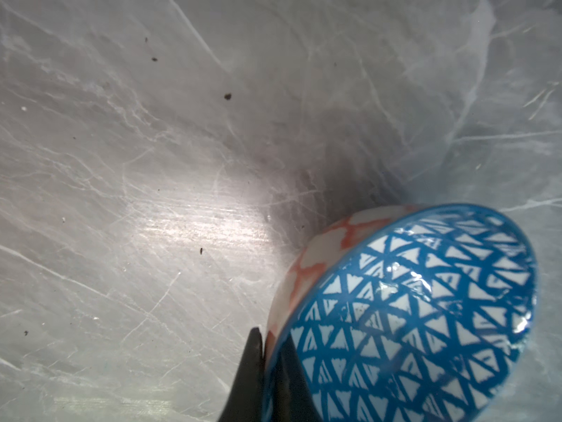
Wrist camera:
Please tell me the depth of the blue-white triangle bowl located at x=415, y=310 as seen from the camera. Give it in centimeters. Return JSON.
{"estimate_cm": 13.2}
how much deeper in the frame is point x=125, y=308 than the grey tabletop located at x=123, y=183
Give it in centimeters. Return JSON.
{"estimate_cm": 3.5}
Between point x=328, y=69 and point x=391, y=365, which is at greater depth? Return JSON.
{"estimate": "point x=391, y=365"}
Is point x=522, y=101 less than 6 centimetres away from where the picture was taken? Return JSON.
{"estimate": false}
How far does point x=137, y=212 lie from the point of view of this shot? Give it in centimeters. Return JSON.
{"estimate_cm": 12.3}
which is nearer, point x=21, y=181 or point x=149, y=324
Return JSON.
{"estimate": "point x=21, y=181"}
I'd like to know the distance between point x=149, y=324 and the grey tabletop located at x=123, y=183. Give it in centimeters. Return JSON.
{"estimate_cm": 9.5}
